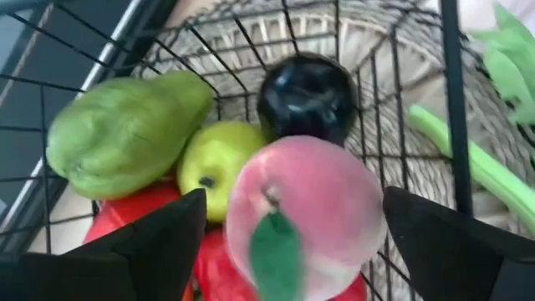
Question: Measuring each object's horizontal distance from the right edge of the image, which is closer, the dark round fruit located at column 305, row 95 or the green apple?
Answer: the dark round fruit

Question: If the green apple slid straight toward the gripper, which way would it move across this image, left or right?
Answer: right

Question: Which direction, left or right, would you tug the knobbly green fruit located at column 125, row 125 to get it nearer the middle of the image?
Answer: right

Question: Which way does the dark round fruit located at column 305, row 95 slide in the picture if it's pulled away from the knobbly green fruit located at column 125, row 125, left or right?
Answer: right

